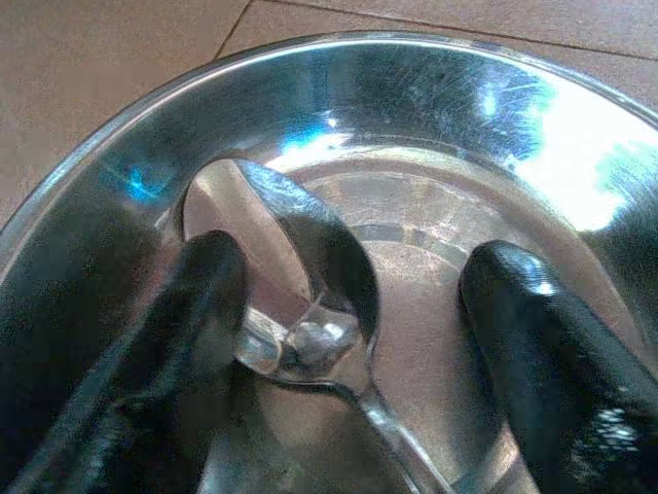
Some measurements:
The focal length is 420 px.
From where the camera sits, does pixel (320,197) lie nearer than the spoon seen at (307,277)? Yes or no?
no
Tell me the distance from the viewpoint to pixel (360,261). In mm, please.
about 108 millimetres
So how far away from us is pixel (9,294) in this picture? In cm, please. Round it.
about 9 centimetres
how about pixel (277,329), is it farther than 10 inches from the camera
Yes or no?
no
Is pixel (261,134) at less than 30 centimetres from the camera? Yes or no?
yes
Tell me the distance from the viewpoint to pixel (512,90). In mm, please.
about 127 millimetres
